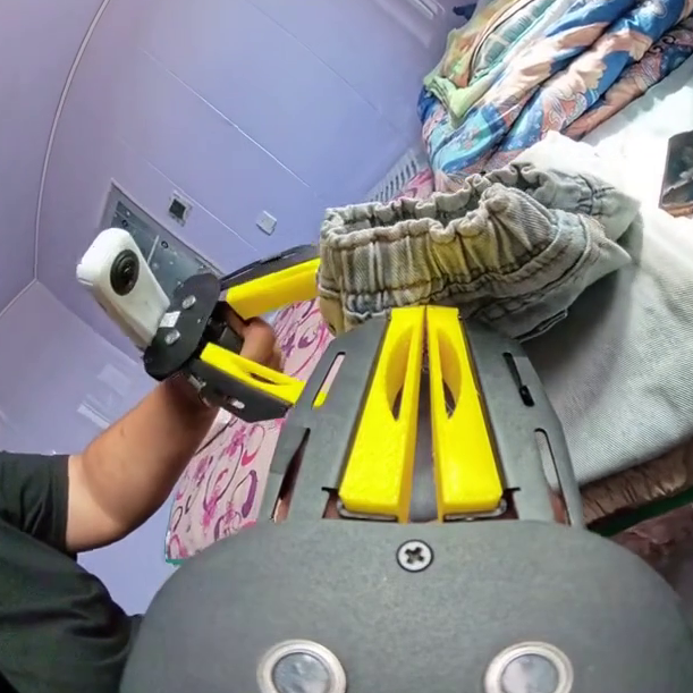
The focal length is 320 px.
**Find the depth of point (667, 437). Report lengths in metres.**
About 0.105 m from the camera.

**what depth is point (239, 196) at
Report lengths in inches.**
I'd estimate 71.0 in.

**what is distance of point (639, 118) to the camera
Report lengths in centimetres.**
It's about 27.0 cm away.

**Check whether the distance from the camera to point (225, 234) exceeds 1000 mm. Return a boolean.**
True

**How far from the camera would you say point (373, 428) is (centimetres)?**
Point (373, 428) sits about 7.8 cm away.

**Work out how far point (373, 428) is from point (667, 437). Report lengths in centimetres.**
The distance is about 15.8 cm.

